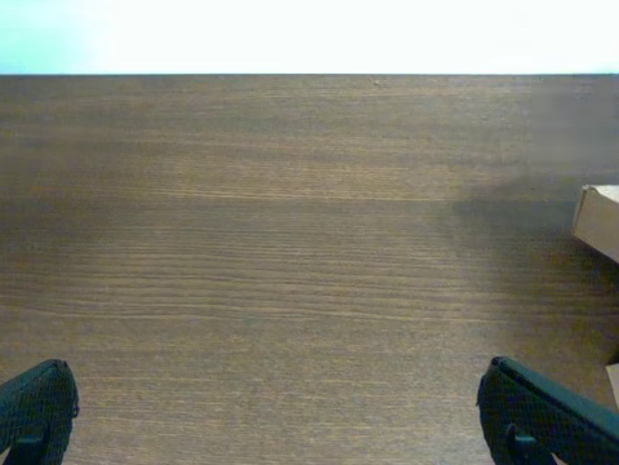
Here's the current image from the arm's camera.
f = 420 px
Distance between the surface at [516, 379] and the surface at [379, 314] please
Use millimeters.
Close to 241 mm.
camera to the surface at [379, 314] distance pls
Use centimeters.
Maybe 32.3 cm.
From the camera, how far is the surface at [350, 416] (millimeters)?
That's 290 mm.
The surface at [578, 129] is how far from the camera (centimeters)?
Around 40.7 cm.
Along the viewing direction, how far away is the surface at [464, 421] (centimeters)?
Roughly 29.1 cm.
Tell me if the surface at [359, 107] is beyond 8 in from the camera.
yes
